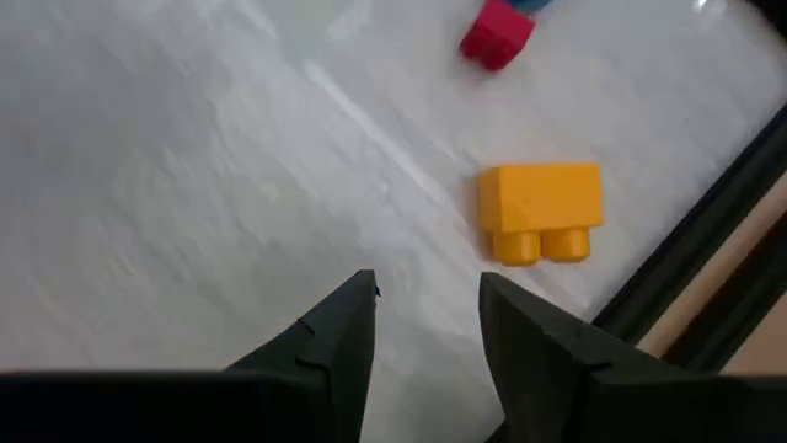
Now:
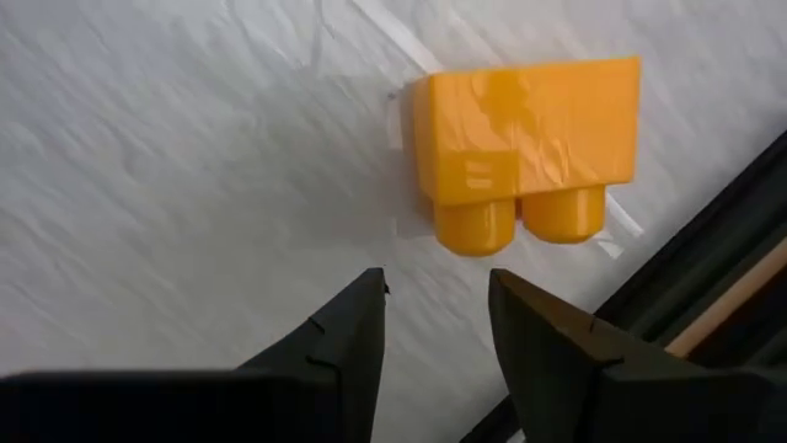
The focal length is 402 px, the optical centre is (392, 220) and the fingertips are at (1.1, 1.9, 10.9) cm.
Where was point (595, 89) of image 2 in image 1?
[576, 176]
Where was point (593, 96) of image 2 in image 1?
[575, 180]
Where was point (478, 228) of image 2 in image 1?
[521, 248]
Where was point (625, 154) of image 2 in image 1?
[596, 210]
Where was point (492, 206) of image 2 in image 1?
[527, 235]
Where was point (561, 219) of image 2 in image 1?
[565, 246]
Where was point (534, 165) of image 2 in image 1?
[548, 213]
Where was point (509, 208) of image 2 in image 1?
[537, 237]
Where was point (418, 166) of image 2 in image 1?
[482, 216]
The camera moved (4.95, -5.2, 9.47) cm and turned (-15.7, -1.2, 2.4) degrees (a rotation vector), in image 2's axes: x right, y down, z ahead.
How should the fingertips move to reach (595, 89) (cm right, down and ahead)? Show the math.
Match in image 1: (576, 176)
Lens distortion: small
With the camera's turn undone = (576, 176) rotated by (15.7, 1.2, -2.4) degrees = (596, 48)
Parallax in y = 48 - 89 = -41 px
Pixels from centre = 48 - 220 = -172 px
Depth = (focal length · move down - pixels from centre · move ahead) / parallax = (402 · (-5.2) - (-172) · 9.47) / (-41) = (-2090.4 - (-1628.84)) / (-41) = -461.56 / (-41) = 11.3 cm
Right of the camera = (x - centre x) · depth / focal length = (595 - 392) · 11.3 / 402 = 5.7 cm
Down from the camera = (y - centre y) · depth / focal length = (89 - 220) · 11.3 / 402 = -3.7 cm
Offset = (right, down, depth) - fingertips = (5.7, -3.7, 11.3) - (1.1, 1.9, 10.9) = (4.6, -5.6, 0.4) cm
Between the fingers? no
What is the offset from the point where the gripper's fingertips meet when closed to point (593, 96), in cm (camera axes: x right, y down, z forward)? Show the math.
Match in image 1: (575, 180)
Lens distortion: small
With the camera's turn undone = (575, 180) rotated by (15.7, 1.2, -2.4) degrees = (595, 53)
Parallax in y = 53 - 96 = -43 px
Pixels from centre = 53 - 220 = -167 px
Depth = (focal length · move down - pixels from centre · move ahead) / parallax = (402 · (-5.2) - (-167) · 9.47) / (-43) = (-2090.4 - (-1581.49)) / (-43) = -508.91 / (-43) = 11.8 cm
Right of the camera = (x - centre x) · depth / focal length = (593 - 392) · 11.8 / 402 = 5.9 cm
Down from the camera = (y - centre y) · depth / focal length = (96 - 220) · 11.8 / 402 = -3.6 cm
Offset = (right, down, depth) - fingertips = (5.9, -3.6, 11.8) - (1.1, 1.9, 10.9) = (4.8, -5.5, 0.9) cm
Between the fingers? no
